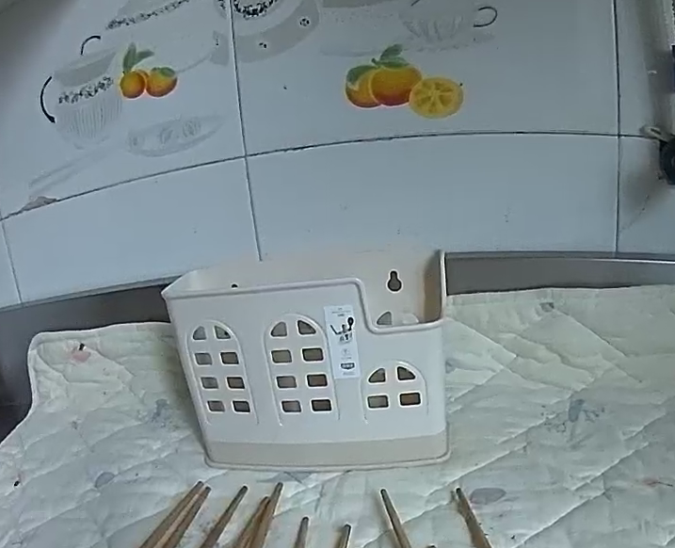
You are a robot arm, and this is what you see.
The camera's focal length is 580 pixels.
<question>hey which is further back, the holder located at (312, 372) or pixel (27, 184)</question>
<answer>I think pixel (27, 184).</answer>
<question>Does pixel (529, 439) lie beyond 28cm of the camera? Yes or no?</question>
<answer>Yes.</answer>
<question>pixel (254, 298) or pixel (135, 212) nearer to camera</question>
<answer>Pixel (254, 298) is the nearer one.</answer>
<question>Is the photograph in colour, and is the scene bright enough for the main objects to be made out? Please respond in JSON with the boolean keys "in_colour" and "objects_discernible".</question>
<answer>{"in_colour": true, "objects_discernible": true}</answer>
<question>Let me know the depth of pixel (634, 13).</question>
<answer>42.2cm.</answer>
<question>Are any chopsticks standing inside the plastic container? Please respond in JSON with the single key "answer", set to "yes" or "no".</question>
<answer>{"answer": "no"}</answer>
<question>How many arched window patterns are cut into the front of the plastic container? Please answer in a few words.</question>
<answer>Three arched patterns.</answer>
